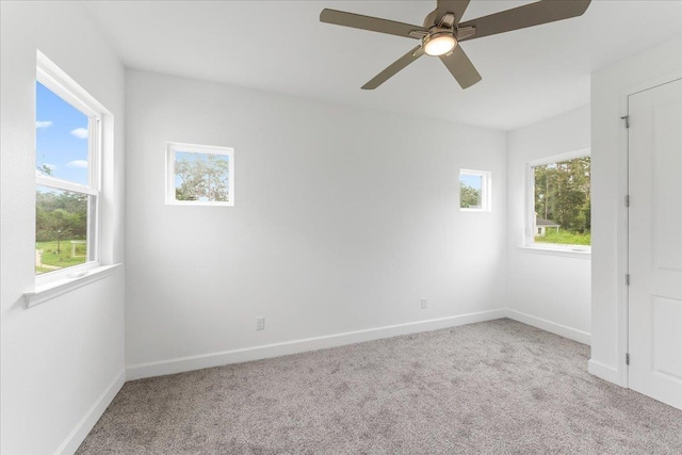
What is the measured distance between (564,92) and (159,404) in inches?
178

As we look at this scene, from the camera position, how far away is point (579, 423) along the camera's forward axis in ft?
6.56

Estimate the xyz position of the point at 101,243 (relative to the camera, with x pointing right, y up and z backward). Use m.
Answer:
(-1.81, -0.12, -2.28)

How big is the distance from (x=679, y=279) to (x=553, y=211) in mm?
1741

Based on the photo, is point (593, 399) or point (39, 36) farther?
point (593, 399)

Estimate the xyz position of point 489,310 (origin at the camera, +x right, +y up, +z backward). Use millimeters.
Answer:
(2074, -1160, -4203)

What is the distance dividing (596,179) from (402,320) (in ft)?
7.84

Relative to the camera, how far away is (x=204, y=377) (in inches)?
102

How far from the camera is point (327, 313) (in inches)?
130

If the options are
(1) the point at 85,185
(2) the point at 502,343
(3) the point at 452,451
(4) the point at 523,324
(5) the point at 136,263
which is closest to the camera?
(3) the point at 452,451

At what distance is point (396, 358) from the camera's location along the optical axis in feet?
9.80

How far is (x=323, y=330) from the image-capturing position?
10.7 ft

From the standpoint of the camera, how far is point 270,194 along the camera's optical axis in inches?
119

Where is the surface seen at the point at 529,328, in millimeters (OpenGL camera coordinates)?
(2391, -1287, -3830)

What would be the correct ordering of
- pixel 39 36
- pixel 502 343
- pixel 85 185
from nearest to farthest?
pixel 39 36
pixel 85 185
pixel 502 343

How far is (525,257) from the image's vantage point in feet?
13.3

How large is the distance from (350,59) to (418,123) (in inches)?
62.6

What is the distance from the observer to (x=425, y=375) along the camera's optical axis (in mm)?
2645

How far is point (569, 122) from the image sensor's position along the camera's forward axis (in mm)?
3492

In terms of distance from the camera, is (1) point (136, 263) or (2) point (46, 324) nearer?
(2) point (46, 324)

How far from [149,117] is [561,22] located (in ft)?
10.5

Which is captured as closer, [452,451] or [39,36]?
[39,36]

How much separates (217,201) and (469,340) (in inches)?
123
